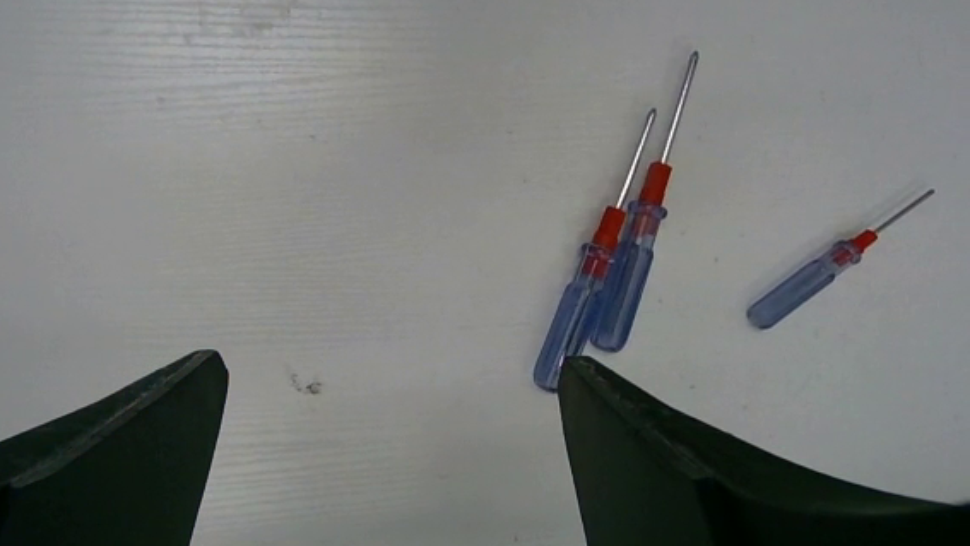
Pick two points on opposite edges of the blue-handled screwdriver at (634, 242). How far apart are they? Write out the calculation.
True size ≈ 16.4 cm
Edges: (602, 347), (695, 52)
Size in pixels = √((695 - 602)² + (347 - 52)²) = 309 px
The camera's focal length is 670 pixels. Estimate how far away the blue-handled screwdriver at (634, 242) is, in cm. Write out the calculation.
Depth = focal length × true size / size in pixels = 670 × 16.4 / 309 = 35.6 cm
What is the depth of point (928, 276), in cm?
38.6
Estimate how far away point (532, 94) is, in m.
0.349
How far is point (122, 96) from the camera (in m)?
0.327
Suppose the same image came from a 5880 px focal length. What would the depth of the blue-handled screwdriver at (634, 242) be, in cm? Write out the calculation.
Depth = focal length × true size / size in pixels = 5880 × 16.4 / 309 = 312.1 cm
